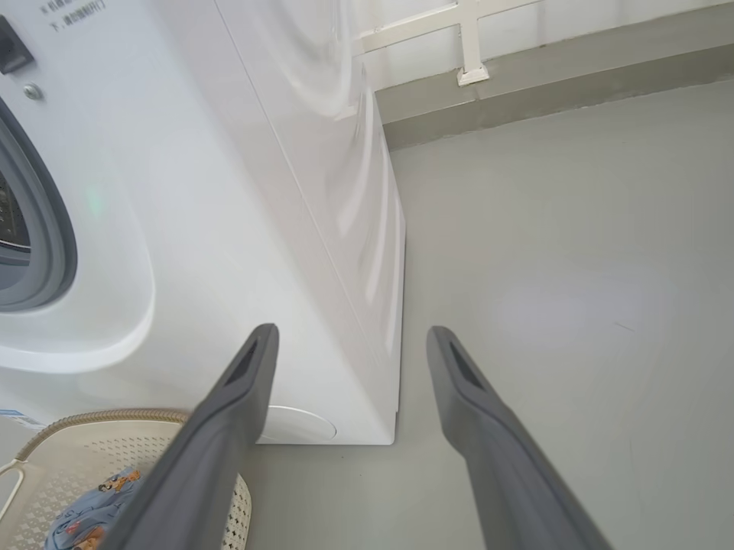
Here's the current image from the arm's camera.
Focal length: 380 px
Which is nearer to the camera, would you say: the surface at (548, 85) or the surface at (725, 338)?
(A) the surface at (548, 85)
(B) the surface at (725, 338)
(B) the surface at (725, 338)
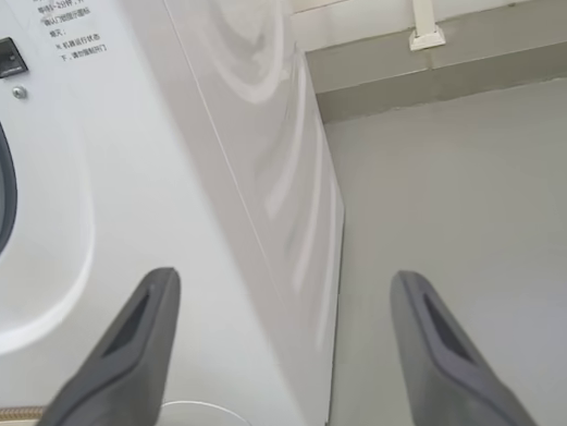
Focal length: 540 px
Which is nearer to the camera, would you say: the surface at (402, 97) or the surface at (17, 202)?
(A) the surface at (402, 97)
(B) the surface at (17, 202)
(B) the surface at (17, 202)
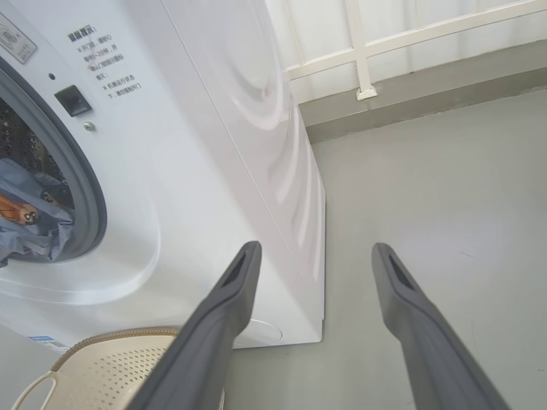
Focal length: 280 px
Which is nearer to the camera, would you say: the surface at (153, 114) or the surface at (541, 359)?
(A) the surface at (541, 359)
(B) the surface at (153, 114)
(B) the surface at (153, 114)
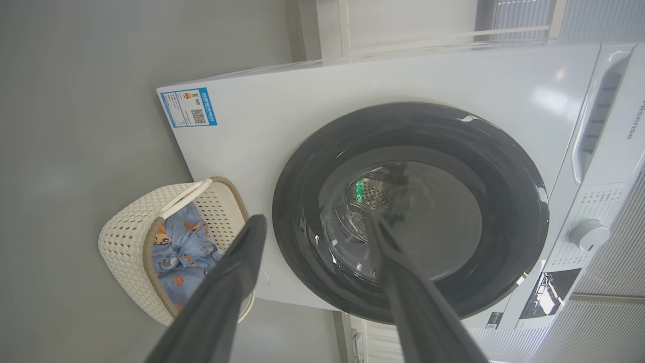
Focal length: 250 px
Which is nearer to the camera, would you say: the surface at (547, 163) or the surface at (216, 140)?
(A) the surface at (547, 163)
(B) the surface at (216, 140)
(A) the surface at (547, 163)
